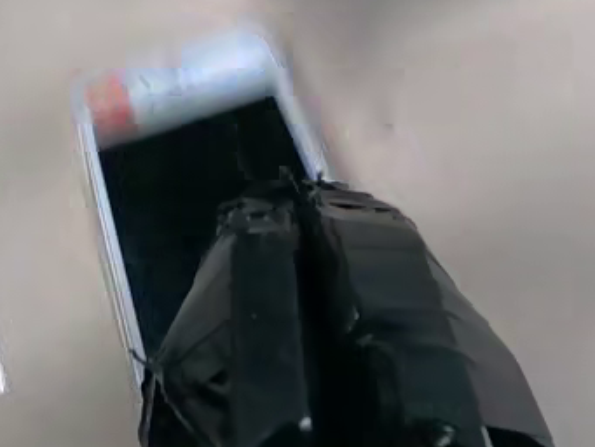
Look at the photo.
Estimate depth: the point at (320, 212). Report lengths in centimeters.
7.9 cm.
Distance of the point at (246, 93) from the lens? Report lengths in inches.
7.0 in.
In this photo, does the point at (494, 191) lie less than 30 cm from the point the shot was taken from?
Yes.
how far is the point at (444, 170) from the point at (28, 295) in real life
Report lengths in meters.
0.106 m.
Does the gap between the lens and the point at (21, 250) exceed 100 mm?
Yes.
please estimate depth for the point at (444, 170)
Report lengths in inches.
6.9 in.
